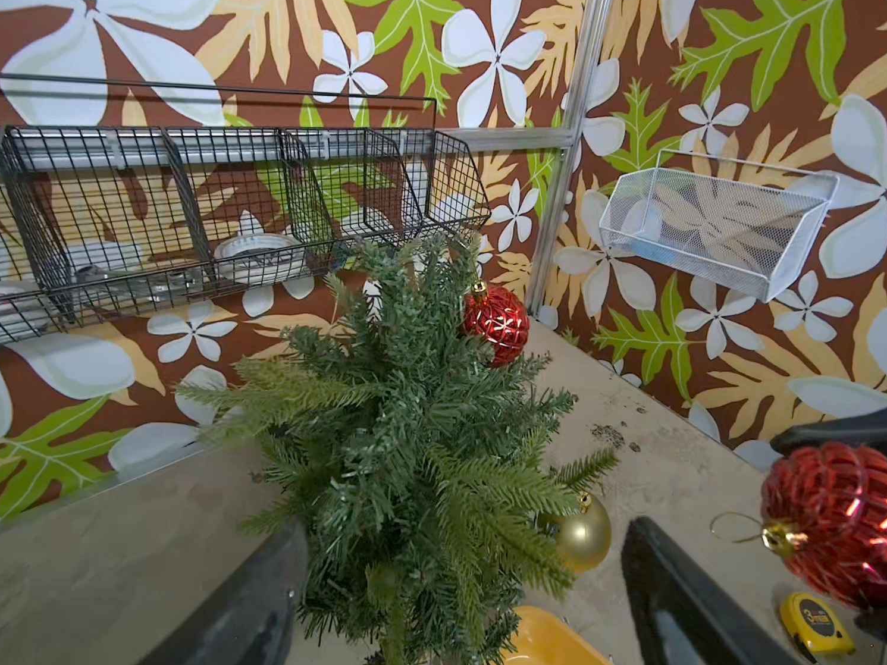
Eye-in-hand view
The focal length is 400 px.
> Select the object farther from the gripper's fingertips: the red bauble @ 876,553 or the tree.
The tree
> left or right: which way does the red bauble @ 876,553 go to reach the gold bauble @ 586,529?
Left
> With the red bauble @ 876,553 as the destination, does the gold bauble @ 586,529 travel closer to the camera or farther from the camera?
Closer
